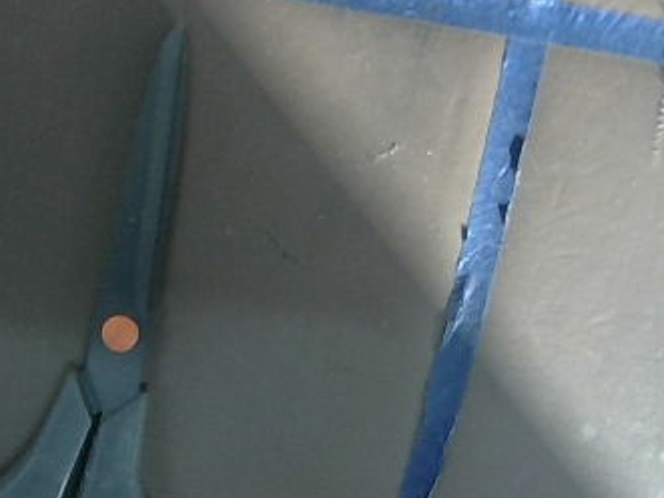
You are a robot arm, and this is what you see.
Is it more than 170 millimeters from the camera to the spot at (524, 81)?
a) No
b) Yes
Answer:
b
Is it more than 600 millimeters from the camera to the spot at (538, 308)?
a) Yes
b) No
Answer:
b
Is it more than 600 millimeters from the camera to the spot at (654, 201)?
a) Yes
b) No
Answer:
b
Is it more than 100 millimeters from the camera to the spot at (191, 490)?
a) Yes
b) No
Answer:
a
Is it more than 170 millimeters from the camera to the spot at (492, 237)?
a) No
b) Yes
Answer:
b
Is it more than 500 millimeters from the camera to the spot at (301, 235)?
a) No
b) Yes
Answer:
a
